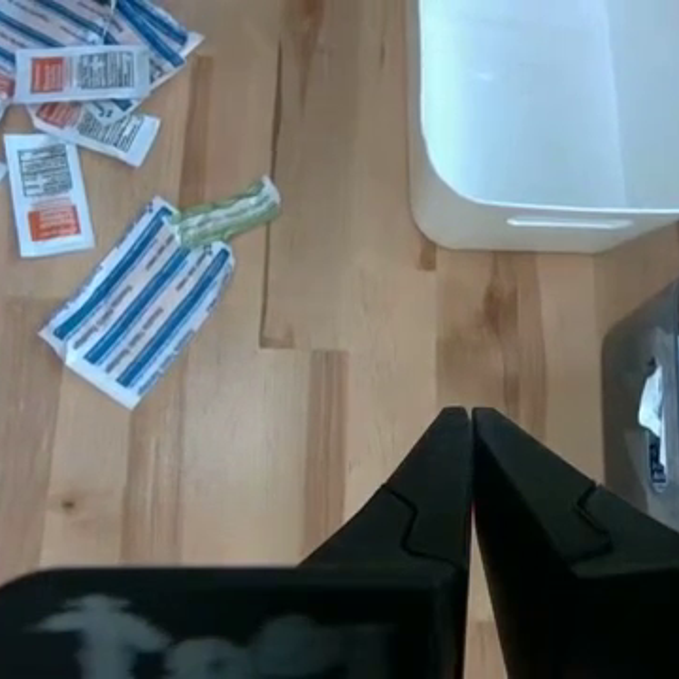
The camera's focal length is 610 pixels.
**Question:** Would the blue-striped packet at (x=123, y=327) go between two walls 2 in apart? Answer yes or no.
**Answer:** No.

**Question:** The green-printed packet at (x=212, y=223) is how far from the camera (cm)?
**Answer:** 30.4 cm or so.

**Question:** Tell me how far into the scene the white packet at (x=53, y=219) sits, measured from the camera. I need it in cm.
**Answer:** Depth: 29.2 cm.

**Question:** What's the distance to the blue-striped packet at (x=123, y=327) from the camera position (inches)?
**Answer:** The camera is 11.3 in from the blue-striped packet at (x=123, y=327).

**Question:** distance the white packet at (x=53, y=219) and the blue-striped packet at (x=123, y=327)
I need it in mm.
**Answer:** Looks like 63 mm.

